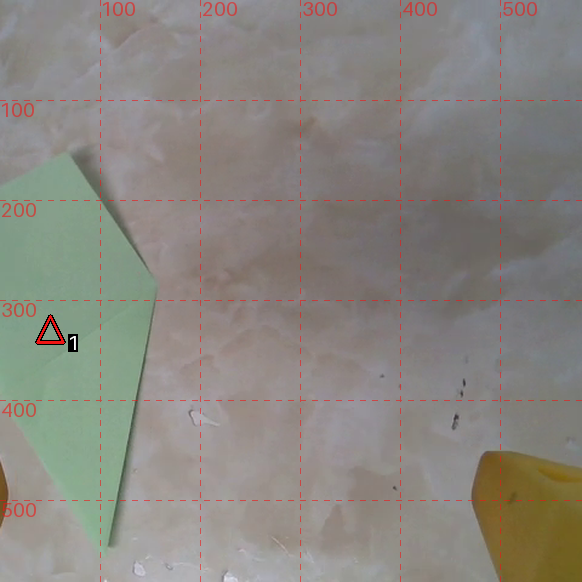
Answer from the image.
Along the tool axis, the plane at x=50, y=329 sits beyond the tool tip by 16.9 centimetres.
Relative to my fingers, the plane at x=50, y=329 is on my left.
